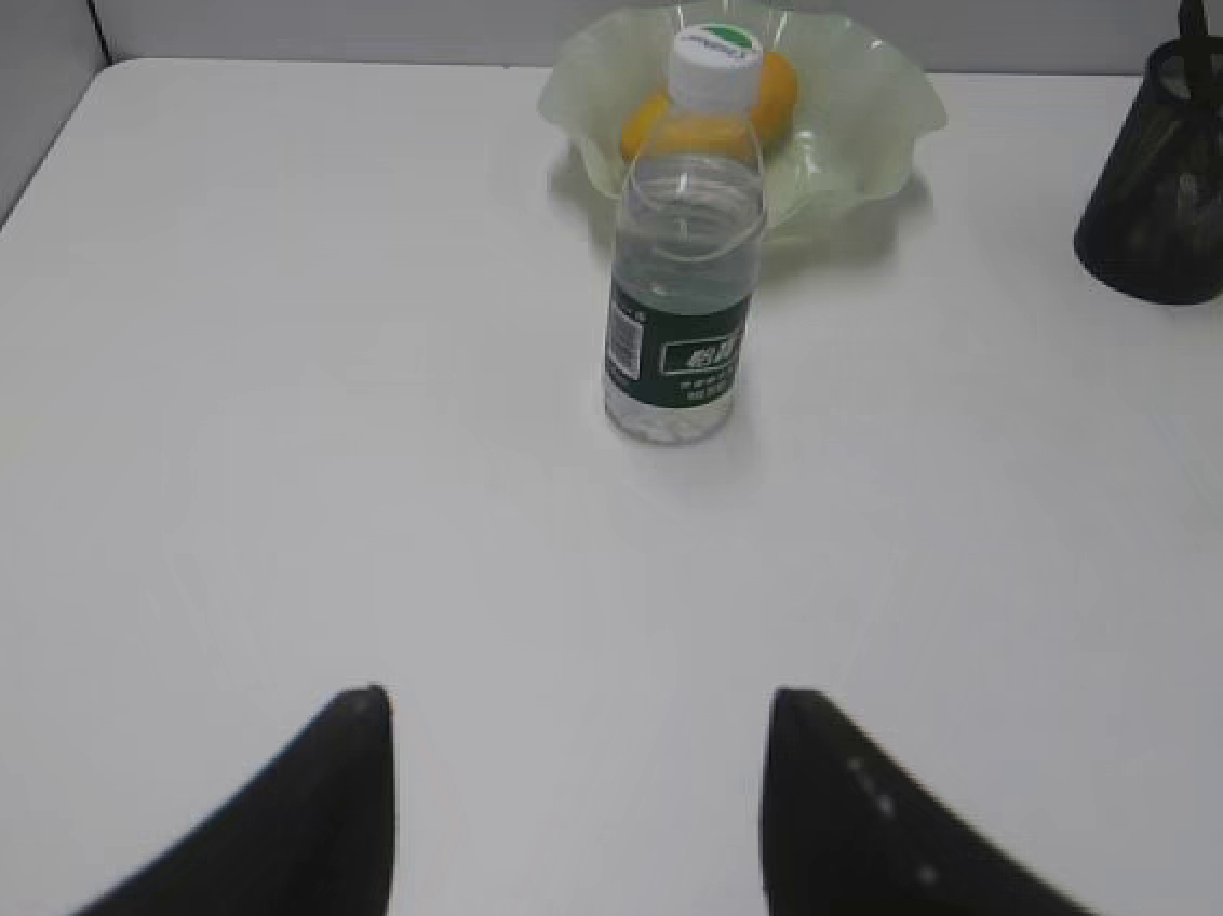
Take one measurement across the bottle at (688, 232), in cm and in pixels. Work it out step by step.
Real size ~ 5.5 cm
Opposite edges: (616, 226), (760, 239)
Size in the image = sqrt((760 - 616)**2 + (239 - 226)**2) = 145 px
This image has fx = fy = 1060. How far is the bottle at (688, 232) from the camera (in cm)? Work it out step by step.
Distance = focal length * real size / size in the image = 1060 * 5.5 / 145 = 40.2 cm
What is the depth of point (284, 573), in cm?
42.7
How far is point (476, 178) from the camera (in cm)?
61.1
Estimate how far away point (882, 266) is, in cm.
56.0
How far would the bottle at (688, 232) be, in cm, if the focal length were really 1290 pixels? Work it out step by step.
Distance = focal length * real size / size in the image = 1290 * 5.5 / 145 = 48.9 cm
